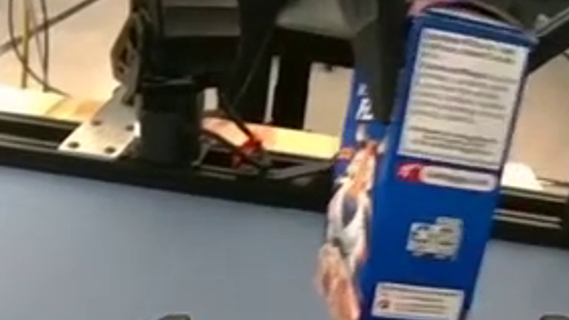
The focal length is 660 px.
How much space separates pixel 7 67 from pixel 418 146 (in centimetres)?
328.6

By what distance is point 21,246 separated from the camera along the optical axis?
450mm

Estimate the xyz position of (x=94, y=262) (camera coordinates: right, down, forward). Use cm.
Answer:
(-12.8, 7.0, 44.3)

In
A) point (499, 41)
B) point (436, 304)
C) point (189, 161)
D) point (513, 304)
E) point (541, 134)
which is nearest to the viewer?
point (499, 41)

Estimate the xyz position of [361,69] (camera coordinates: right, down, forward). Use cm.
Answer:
(2.8, -3.3, 24.4)

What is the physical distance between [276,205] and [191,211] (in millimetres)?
71

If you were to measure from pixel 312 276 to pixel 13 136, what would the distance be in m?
0.303

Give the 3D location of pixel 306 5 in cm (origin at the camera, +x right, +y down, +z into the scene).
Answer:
(3.4, -22.5, 99.2)

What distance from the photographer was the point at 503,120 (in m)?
0.221

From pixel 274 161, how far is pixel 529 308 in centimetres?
24.7

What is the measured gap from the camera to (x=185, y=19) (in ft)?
1.589

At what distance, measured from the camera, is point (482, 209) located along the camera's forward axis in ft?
0.743

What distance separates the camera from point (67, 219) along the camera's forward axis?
1.598 ft

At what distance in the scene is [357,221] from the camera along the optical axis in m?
0.243

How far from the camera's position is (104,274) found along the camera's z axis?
1.419 feet

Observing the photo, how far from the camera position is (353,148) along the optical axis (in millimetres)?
268

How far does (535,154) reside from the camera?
3.007m

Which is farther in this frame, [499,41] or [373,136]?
[373,136]

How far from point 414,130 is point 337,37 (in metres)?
0.706

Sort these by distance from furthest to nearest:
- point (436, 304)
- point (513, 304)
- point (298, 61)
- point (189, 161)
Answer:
1. point (298, 61)
2. point (189, 161)
3. point (513, 304)
4. point (436, 304)

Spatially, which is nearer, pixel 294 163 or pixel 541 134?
pixel 294 163

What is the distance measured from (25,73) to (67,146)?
0.706 metres
